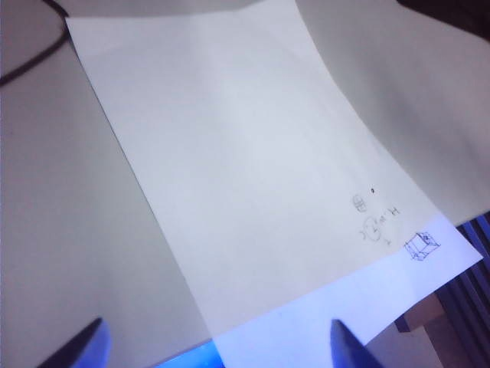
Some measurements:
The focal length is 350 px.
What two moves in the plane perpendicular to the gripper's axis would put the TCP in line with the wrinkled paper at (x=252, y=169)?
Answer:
right 0.8 centimetres, then down 3.4 centimetres
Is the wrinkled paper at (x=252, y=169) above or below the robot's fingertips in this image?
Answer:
above
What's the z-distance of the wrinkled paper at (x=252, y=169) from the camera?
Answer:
25.5 centimetres
